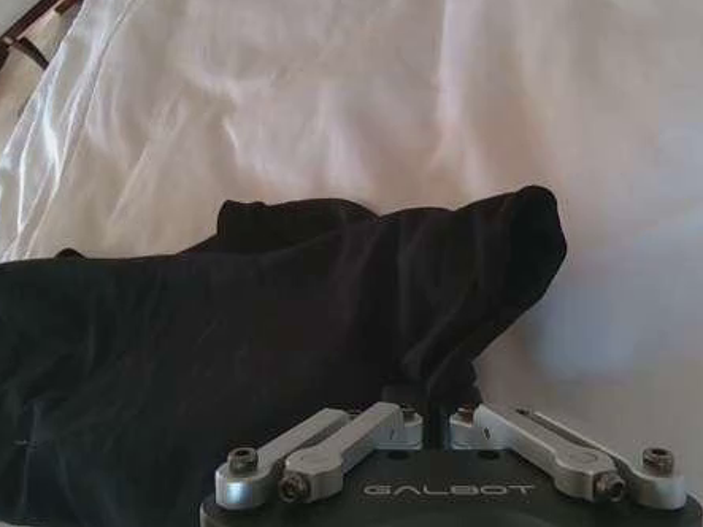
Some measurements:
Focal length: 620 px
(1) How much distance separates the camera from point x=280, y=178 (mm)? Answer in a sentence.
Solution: The depth is 378 mm.
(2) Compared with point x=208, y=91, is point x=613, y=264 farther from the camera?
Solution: nope
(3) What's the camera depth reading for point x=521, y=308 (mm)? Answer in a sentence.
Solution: That's 204 mm.
